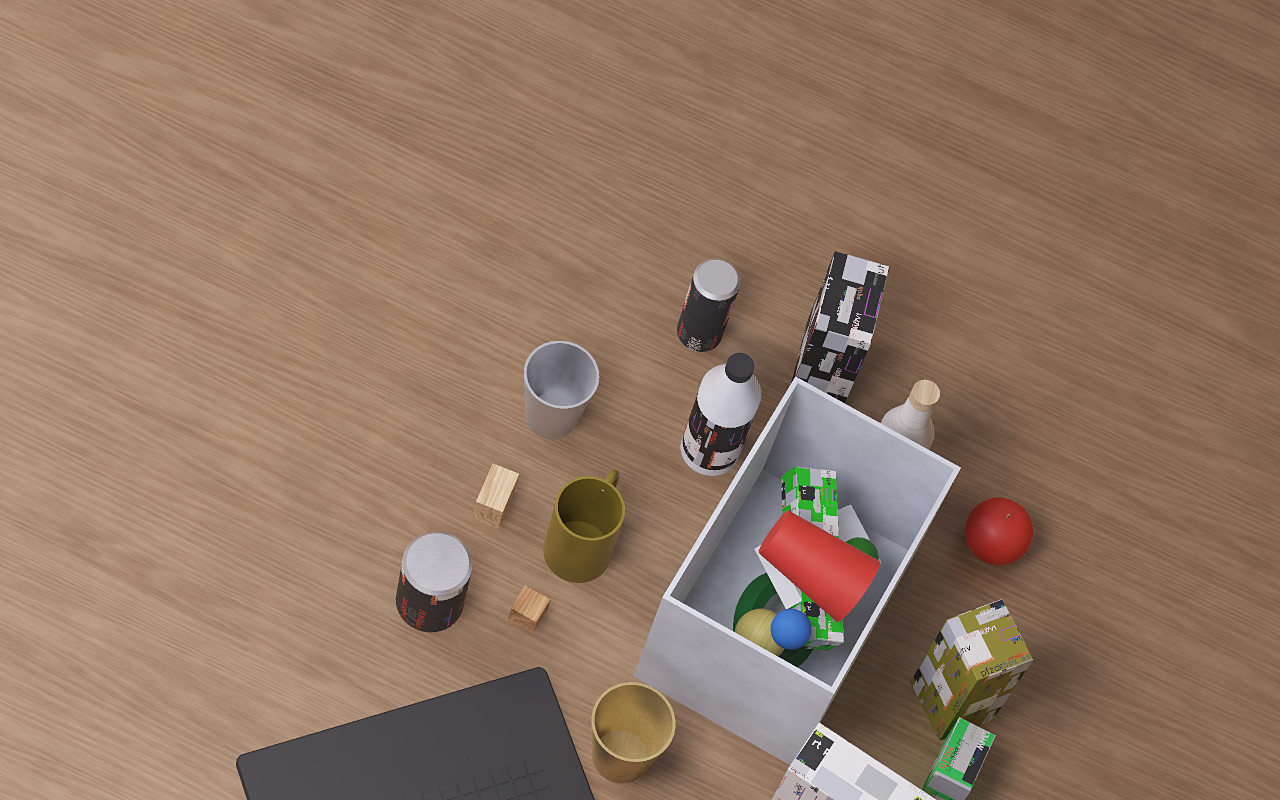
<question>Range to the box at (x=841, y=324)? Tell me briefly.</question>
<answer>Depth: 3.48m.</answer>
<question>Measure how far the cup at (x=630, y=730) and the can at (x=708, y=305) are from each other. Tell me briefly.</question>
<answer>My estimate is 0.48m.</answer>
<question>Could you estimate how far the point at (x=1091, y=493) is from the camera? Tell me briefly.</question>
<answer>Roughly 3.62m.</answer>
<question>Give the depth of the cup at (x=630, y=730) relative to the camera. Tell me briefly.</question>
<answer>3.40m from the camera.</answer>
